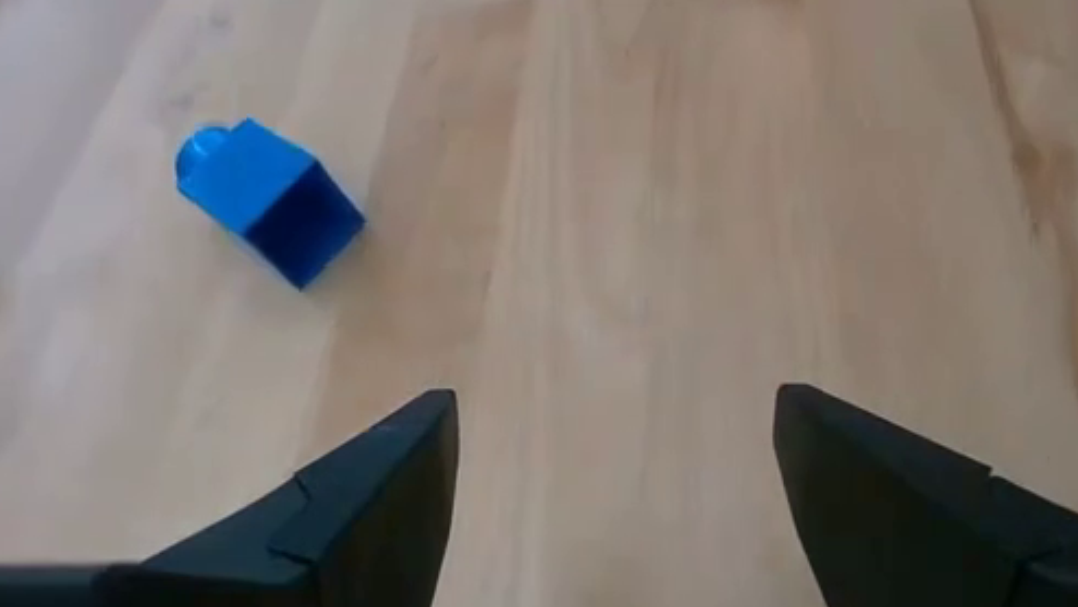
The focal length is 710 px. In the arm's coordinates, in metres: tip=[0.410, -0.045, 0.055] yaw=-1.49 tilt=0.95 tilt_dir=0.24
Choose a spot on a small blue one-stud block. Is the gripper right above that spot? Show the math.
Small blue one-stud block: pixel (254, 180)
Spot straight below the gripper: (650, 538)
Offset right in the image ≈ -0.104 m
Offset up in the image ≈ 0.099 m
Image right, in the arm's axes = (cos(yaw), sin(yaw)) = (cos(-1.49), sin(-1.49)) = (0.081, -0.997)
Image up, in the arm's axes = (-sin(yaw), cos(yaw)) = (0.997, 0.081)
Move = offset right · image right + offset up · image up = -0.104 · (0.081, -0.997) + 0.099 · (0.997, 0.081) = (0.090, 0.112) m
Target = tip + move = (0.410, -0.045) + (0.090, 0.112) = (0.500, 0.067) m
Distance to move = √(0.090² + 0.112²) = 0.144 m
Lined up (within 0.02 m)? 0.144 ≥ 0.02, so no
